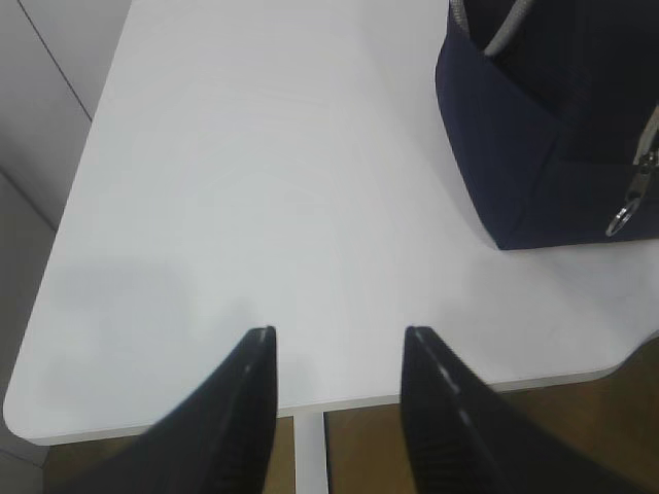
- Question for the scene: gripper goes 25 centimetres ahead in its facing direction — is the lunch bag at pixel 546,133 still beyond it? Reply YES or NO.
- NO
- vertical offset of the lunch bag at pixel 546,133 from the tool axis in the end effector's frame, in cm? Use a full sentence.
- In the wrist view, the vertical jog that puts the tool tip in line with the lunch bag at pixel 546,133 is 2.6 centimetres up.
- Which way is the lunch bag at pixel 546,133 from the fingertips, left or right, and how far, in cm? Use a full sentence.
- The arm's lateral step to align the jaws with the lunch bag at pixel 546,133 is 11.3 centimetres right.
